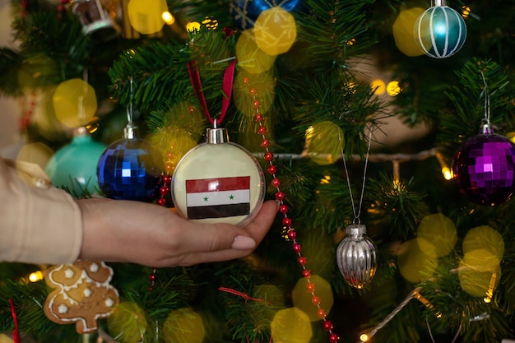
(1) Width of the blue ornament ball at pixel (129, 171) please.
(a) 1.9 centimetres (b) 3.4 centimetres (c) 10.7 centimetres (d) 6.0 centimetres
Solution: d
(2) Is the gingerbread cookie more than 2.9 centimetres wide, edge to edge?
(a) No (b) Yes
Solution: b
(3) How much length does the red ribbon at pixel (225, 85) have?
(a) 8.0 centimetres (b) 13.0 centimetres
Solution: a
